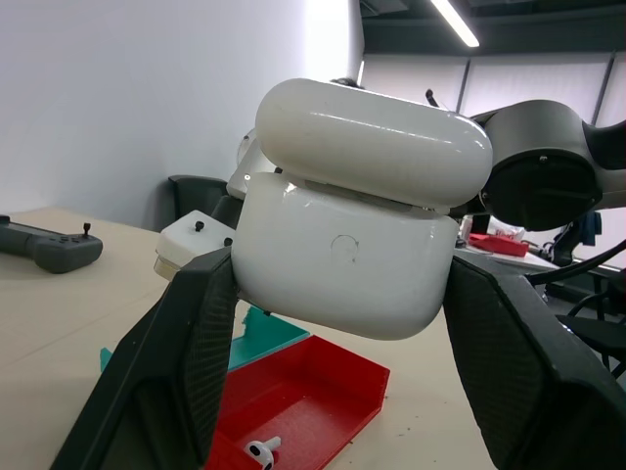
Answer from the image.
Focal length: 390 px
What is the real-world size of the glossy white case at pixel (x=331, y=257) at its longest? 4.9 centimeters
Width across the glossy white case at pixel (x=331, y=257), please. 3.1 centimeters
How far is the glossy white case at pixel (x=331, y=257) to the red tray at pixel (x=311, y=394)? 28.4 centimeters
